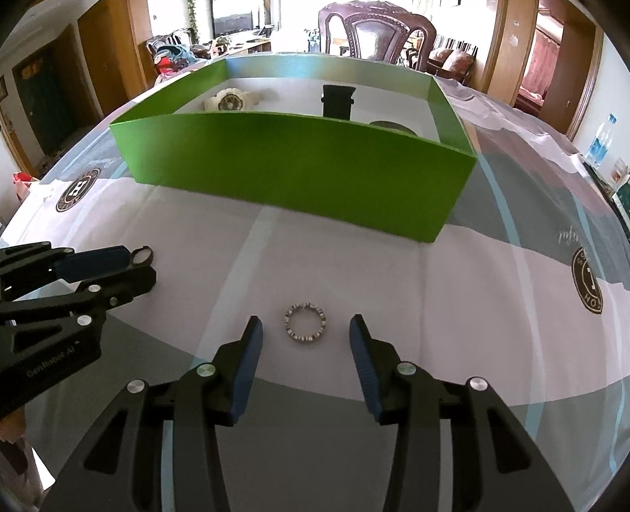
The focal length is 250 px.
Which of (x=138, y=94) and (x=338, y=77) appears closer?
(x=338, y=77)

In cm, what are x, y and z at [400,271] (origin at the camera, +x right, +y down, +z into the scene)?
(5.3, 1.0, 15.0)

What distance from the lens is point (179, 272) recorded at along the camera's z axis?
14.5 centimetres

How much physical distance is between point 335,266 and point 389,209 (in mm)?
49

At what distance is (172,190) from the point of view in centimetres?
19.1

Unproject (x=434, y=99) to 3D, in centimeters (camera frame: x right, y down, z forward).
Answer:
(12.6, -16.3, 20.2)

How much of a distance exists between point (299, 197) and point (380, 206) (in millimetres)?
53

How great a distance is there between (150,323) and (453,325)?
0.18m

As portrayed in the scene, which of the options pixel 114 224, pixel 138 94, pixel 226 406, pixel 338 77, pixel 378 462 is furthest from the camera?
pixel 138 94

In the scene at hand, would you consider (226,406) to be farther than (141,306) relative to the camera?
No

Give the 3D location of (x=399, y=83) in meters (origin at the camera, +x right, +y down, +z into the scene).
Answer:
(0.101, -0.203, 0.233)

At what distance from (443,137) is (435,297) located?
127 mm

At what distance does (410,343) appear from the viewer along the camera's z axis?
0.408 feet

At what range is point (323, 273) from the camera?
14.9 centimetres

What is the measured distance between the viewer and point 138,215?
0.573 ft

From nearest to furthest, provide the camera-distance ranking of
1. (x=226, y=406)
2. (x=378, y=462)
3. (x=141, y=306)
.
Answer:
(x=226, y=406), (x=378, y=462), (x=141, y=306)

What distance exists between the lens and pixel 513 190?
21.1 centimetres

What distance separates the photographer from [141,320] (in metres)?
0.12

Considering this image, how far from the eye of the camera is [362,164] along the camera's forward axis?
0.13m

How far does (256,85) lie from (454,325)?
350 mm

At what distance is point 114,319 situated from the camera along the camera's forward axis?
12.2 cm

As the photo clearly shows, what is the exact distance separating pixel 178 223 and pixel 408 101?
11.10 inches

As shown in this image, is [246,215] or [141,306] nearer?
[141,306]
